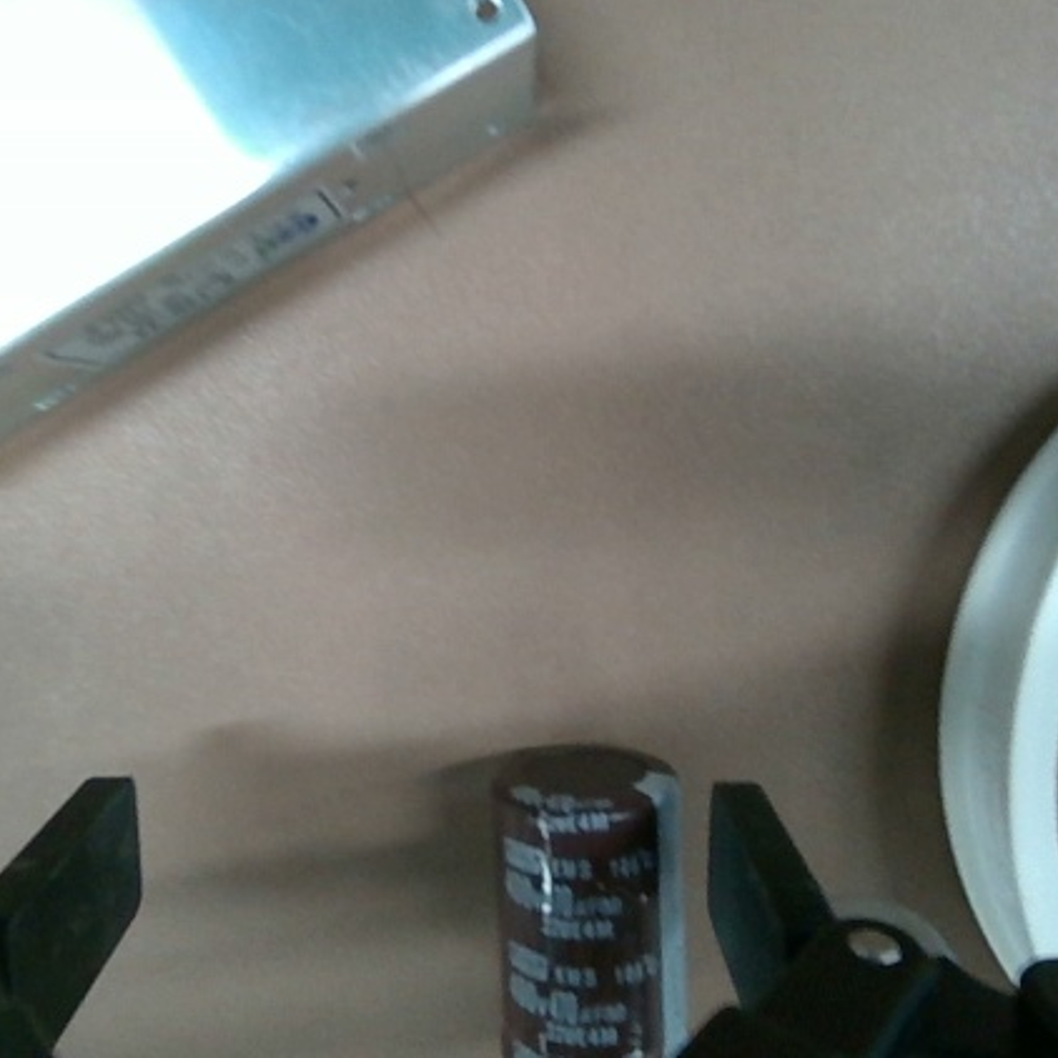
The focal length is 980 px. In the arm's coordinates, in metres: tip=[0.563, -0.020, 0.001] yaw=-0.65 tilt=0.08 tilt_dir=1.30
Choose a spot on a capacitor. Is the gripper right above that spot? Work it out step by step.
Capacitor: at (580, 898)
Spot straight below the gripper: (427, 818)
Gap right in the picture ≈ 0.026 m
Gap up in the picture ≈ -0.001 m
Picture right, in the arm's axes = (cos(yaw), sin(yaw)) = (cos(-0.65), sin(-0.65)) = (0.796, -0.605)
Picture up, in the arm's axes = (-sin(yaw), cos(yaw)) = (0.605, 0.796)
Move = gap right * picture right + gap up * picture up = 0.026 * (0.796, -0.605) + (-0.001) * (0.605, 0.796) = (0.020, -0.017) m
New position = tip + move = (0.563, -0.020) + (0.020, -0.017) = (0.583, -0.037) m
Length of the move = sqrt(0.020^2 + (-0.017)^2) = 0.026 m
Lined up (within 0.02 m)? 0.026 >= 0.02, so no
